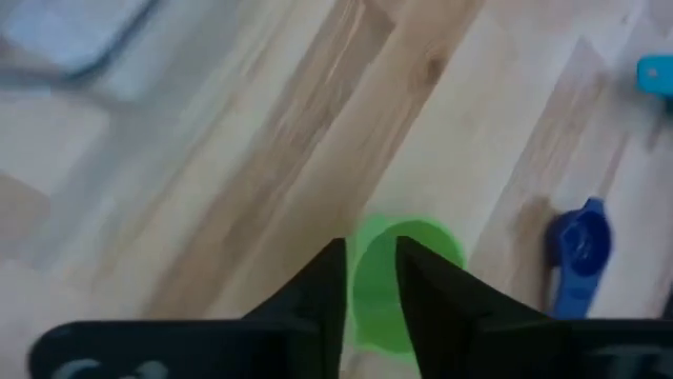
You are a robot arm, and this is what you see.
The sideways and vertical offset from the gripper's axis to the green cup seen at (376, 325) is 1 centimeter right and 8 centimeters down.
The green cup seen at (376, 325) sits 9 centimeters from the gripper's fingertips.
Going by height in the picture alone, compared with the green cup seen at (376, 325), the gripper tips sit higher.
